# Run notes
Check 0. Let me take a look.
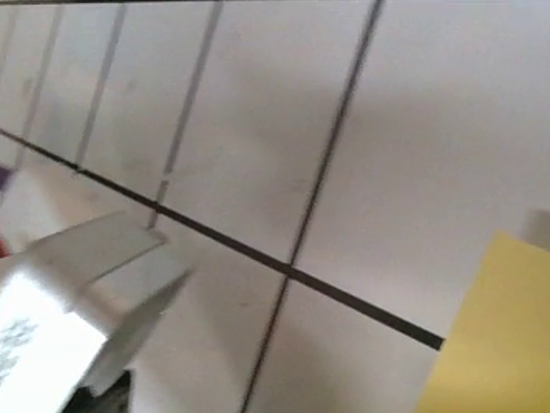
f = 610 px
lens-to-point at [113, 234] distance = 14.0 centimeters
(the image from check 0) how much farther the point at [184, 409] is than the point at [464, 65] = 6.4 centimeters
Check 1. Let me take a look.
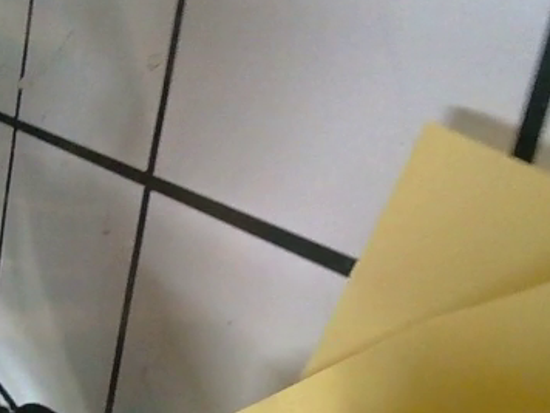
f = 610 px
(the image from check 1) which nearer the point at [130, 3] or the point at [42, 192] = The point at [130, 3]
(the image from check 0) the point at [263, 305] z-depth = 22.2 centimeters
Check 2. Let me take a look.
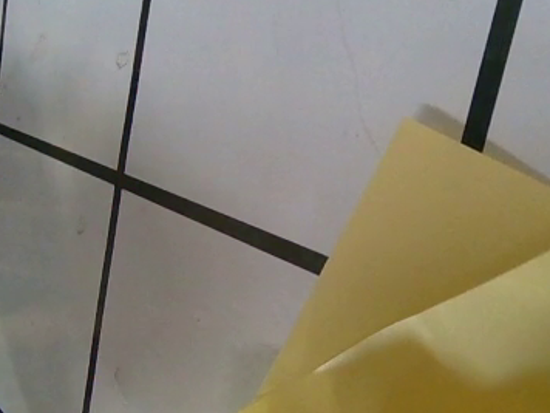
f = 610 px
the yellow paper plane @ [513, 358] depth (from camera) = 7.9 centimeters
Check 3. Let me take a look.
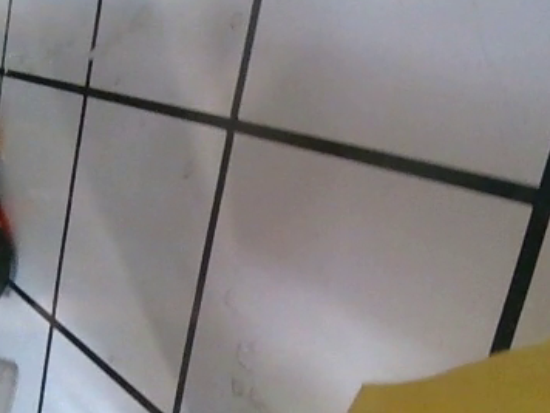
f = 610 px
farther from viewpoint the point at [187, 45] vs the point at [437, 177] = The point at [187, 45]
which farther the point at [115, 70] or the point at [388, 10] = The point at [115, 70]
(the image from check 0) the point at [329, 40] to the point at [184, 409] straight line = 15.4 centimeters
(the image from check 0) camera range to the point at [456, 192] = 17.2 centimeters
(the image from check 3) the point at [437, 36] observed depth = 13.6 centimeters
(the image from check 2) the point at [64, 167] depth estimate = 19.1 centimeters
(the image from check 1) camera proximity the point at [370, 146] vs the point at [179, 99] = The point at [370, 146]
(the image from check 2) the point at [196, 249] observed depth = 13.8 centimeters
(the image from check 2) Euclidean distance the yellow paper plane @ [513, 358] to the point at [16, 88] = 19.7 centimeters
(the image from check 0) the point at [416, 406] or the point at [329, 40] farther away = The point at [329, 40]
